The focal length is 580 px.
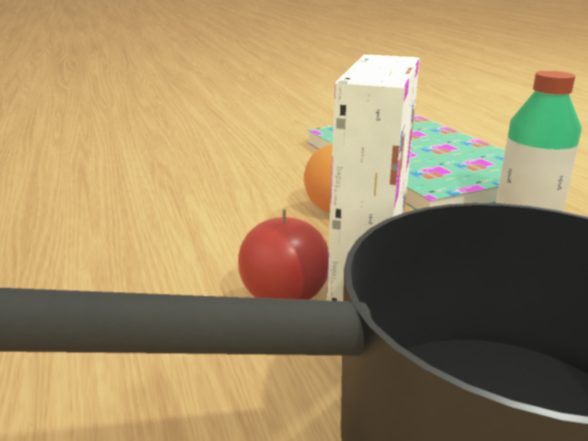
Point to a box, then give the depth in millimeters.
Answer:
(368, 152), 313 millimeters

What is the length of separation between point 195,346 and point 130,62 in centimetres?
111.1

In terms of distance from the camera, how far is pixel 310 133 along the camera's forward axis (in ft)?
2.38

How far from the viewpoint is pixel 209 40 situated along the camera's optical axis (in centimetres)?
149.4

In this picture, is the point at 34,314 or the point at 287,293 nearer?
the point at 34,314

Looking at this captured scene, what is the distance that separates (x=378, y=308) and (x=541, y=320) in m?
0.10

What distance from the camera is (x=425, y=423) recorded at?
20.8cm

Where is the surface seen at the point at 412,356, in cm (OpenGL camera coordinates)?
(4.2, -4.8, -20.5)

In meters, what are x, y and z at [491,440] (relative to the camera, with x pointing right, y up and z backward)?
(0.066, -0.073, -0.192)

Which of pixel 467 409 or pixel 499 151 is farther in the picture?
pixel 499 151

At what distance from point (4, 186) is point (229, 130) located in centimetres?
29.3

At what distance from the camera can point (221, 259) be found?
460 millimetres

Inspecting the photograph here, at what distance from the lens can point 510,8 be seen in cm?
232.5

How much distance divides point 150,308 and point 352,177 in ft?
0.50

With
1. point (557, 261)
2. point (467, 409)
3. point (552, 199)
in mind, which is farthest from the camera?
point (552, 199)

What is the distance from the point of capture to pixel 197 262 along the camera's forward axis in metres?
0.46

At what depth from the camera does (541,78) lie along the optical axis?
1.514 ft

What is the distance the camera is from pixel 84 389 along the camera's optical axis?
0.33 metres
